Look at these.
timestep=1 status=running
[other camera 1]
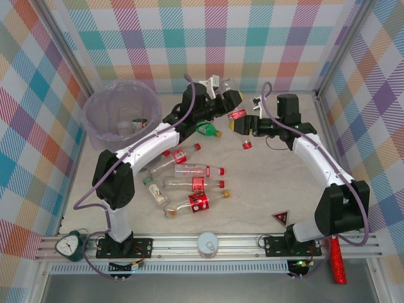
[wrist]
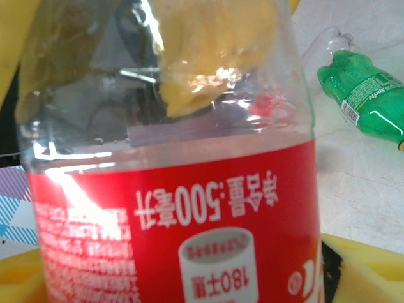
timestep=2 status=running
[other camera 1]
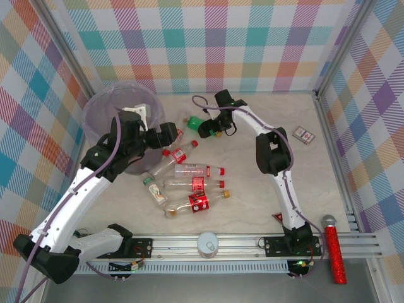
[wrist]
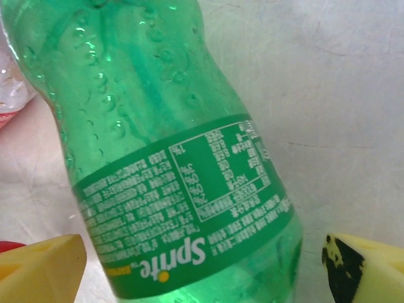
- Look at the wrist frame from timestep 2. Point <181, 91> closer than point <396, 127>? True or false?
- true
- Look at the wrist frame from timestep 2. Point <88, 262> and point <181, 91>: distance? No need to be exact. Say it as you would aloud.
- twelve centimetres
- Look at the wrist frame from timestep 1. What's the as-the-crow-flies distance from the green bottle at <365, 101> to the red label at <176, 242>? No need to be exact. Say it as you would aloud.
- twenty-nine centimetres
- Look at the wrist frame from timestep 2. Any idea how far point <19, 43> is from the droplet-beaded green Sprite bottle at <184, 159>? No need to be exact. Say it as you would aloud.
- six centimetres
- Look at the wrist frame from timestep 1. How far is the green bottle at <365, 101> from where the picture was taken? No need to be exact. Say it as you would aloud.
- twenty-seven centimetres
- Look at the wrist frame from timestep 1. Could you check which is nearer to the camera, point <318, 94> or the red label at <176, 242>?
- the red label at <176, 242>
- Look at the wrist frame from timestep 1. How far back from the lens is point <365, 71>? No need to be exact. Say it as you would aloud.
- twenty-nine centimetres
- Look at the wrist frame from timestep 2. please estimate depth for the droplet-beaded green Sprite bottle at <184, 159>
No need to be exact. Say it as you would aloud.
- five centimetres
